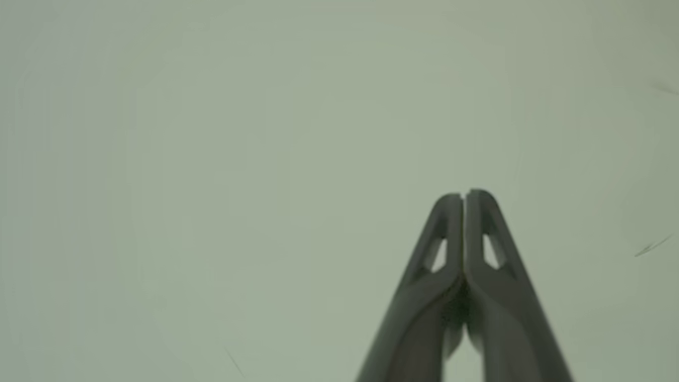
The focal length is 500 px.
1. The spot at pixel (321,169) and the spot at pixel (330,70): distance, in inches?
Around 4.7 in, point to point.
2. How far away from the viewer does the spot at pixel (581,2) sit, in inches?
18.9 in, roughly.
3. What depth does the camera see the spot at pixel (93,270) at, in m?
The depth is 0.652 m.
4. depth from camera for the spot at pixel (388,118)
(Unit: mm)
Its depth is about 563 mm.
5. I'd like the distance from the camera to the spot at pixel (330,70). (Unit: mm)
About 535 mm.
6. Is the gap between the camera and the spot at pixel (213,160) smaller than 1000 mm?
yes
